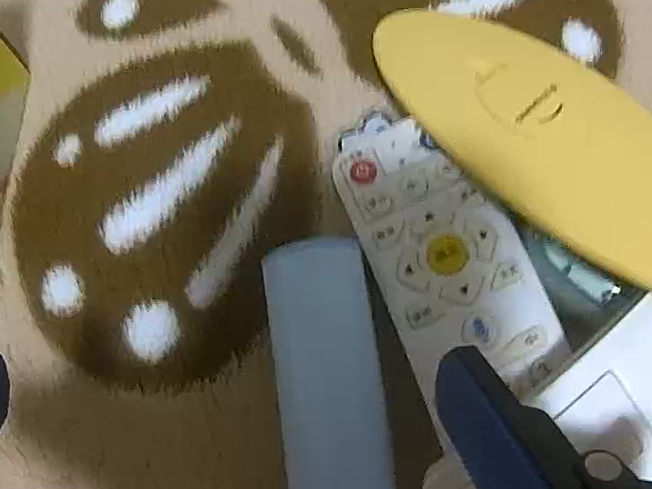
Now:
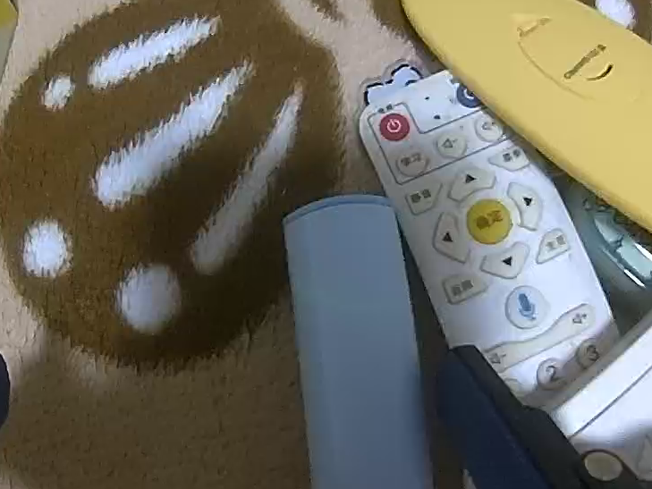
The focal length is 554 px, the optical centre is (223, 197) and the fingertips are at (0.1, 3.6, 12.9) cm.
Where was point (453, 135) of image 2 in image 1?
[415, 177]
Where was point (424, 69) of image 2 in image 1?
[393, 115]
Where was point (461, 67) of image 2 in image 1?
[421, 115]
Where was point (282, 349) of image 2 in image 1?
[266, 373]
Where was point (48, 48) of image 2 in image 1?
[58, 109]
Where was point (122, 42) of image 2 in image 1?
[122, 102]
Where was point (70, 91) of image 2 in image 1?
[78, 148]
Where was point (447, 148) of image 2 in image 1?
[410, 189]
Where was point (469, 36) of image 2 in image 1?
[430, 86]
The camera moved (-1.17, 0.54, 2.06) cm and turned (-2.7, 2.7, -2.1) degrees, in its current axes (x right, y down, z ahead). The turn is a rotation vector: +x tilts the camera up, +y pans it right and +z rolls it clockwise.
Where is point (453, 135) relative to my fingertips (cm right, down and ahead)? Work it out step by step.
Match in image 1: (415, 177)
Lens distortion: too large to triangulate
Depth by eye ~ 13.6 cm
Right of the camera ~ 6.0 cm
Down from the camera ~ -1.6 cm
Offset = (right, down, depth) - fingertips = (6.0, -1.6, 13.6) - (0.1, 3.6, 12.9) = (5.9, -5.2, 0.7) cm
Between the fingers? no
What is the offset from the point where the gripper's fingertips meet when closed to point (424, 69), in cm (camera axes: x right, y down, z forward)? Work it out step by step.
Match in image 1: (393, 115)
Lens distortion: too large to triangulate
Depth by eye ~ 15.8 cm
Right of the camera ~ 6.1 cm
Down from the camera ~ -3.9 cm
Offset = (right, down, depth) - fingertips = (6.1, -3.9, 15.8) - (0.1, 3.6, 12.9) = (6.0, -7.5, 2.9) cm
Between the fingers? no
